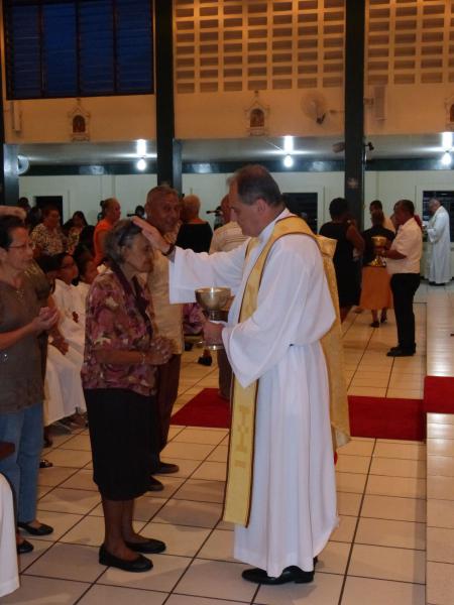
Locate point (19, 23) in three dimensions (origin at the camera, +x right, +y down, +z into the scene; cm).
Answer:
(-299, -402, 1089)

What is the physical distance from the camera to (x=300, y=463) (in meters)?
2.97

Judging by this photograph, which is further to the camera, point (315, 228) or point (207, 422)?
point (315, 228)

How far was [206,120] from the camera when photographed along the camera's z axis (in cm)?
1065

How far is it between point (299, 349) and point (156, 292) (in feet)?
4.71

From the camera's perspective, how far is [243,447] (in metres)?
3.08

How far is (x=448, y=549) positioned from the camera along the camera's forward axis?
3.13m

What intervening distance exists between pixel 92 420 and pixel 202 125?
806cm

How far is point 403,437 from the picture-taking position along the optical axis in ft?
16.9

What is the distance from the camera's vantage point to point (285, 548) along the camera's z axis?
9.89 ft

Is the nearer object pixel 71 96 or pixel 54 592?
pixel 54 592

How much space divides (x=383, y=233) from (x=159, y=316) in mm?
6073

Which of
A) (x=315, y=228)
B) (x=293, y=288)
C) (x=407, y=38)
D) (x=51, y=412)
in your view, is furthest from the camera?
(x=315, y=228)

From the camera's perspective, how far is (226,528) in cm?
371

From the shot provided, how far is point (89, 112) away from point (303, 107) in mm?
3061

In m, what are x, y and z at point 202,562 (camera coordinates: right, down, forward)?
(-0.11, 1.15, 3.36)

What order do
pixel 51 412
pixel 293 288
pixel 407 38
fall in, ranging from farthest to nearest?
pixel 407 38, pixel 51 412, pixel 293 288

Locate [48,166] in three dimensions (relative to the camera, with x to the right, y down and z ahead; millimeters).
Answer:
(-4243, -3233, 18016)

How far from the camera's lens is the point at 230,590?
310cm

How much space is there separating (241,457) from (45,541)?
45.0 inches

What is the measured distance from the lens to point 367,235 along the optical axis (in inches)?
393

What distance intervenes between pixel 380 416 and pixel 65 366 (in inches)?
91.9

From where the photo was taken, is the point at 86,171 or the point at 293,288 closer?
the point at 293,288
